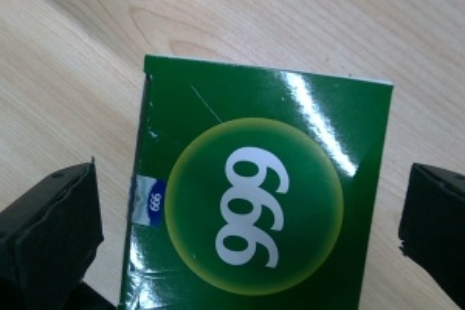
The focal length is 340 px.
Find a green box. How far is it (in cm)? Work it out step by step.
Location: (262, 137)
Edge pixels: (133, 190), (371, 218)
Span in pixels = √((371 - 133)² + (218 - 190)²) = 240 px
Physical span ≈ 7.2 cm
Depth = focal length × physical span / span in pixels = 340 × 7.2 / 240 = 10.2 cm
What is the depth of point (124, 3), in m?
0.180
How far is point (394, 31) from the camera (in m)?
0.172
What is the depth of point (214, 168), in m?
0.100
